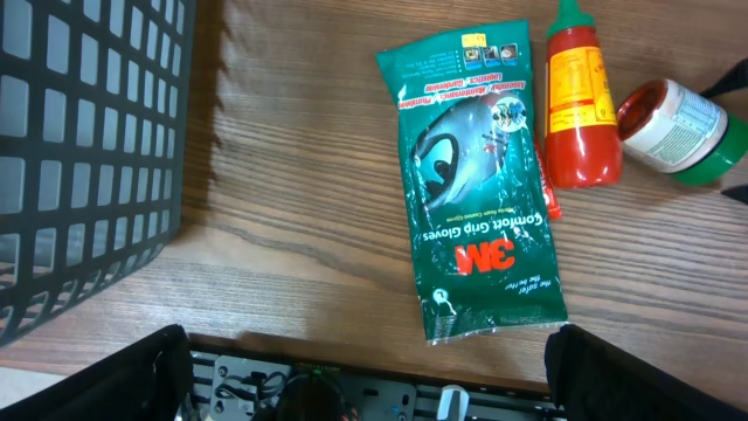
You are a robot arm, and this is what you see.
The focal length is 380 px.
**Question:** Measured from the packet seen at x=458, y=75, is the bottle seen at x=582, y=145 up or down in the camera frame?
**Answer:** down

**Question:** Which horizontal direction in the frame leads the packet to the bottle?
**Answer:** right

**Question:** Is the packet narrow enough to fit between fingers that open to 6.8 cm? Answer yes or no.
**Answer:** No.

